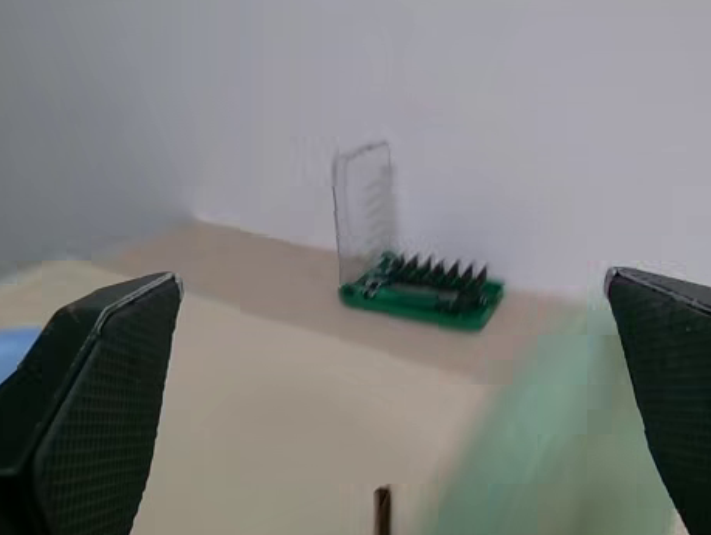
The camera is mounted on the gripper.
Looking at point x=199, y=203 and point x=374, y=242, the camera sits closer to point x=374, y=242.
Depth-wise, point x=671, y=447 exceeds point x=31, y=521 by 1.0 inches.
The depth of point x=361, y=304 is 24.9 inches.
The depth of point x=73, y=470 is 2.5 inches.
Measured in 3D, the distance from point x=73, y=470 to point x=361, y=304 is 22.4 inches.
